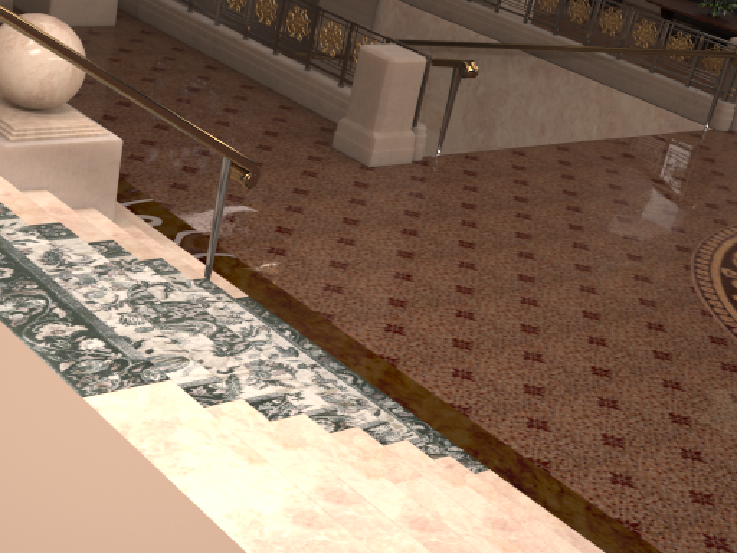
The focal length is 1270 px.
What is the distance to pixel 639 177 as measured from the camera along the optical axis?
35.4 feet

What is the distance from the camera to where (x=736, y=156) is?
474 inches

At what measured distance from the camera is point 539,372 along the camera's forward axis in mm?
6963

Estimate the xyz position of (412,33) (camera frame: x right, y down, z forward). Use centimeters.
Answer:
(51, -289, 1563)

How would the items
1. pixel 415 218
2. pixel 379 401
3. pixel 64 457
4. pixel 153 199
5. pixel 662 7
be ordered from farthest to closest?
pixel 662 7, pixel 415 218, pixel 153 199, pixel 379 401, pixel 64 457

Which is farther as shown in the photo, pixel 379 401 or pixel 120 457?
pixel 379 401

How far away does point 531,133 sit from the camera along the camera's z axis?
14.5 m

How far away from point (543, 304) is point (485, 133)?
7.33m

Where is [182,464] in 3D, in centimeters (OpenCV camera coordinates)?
(-54, 54, 361)

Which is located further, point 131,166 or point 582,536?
point 131,166

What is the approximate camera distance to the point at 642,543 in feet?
18.3

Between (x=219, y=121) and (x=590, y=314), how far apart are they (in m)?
3.56

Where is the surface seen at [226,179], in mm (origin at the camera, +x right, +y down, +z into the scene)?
(-713, -484, 6387)

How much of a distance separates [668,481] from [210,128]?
16.2 ft

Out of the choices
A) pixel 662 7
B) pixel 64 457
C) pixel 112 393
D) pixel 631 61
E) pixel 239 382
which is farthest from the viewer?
pixel 662 7

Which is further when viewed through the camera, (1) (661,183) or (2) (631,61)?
(2) (631,61)

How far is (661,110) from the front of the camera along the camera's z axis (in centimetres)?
1321

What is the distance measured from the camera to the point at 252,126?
32.8 feet

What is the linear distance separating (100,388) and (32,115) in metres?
2.98

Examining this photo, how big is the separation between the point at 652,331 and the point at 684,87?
590 cm

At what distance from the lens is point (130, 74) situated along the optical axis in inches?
419

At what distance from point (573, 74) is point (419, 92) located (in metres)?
4.48

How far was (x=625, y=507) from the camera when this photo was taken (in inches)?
229
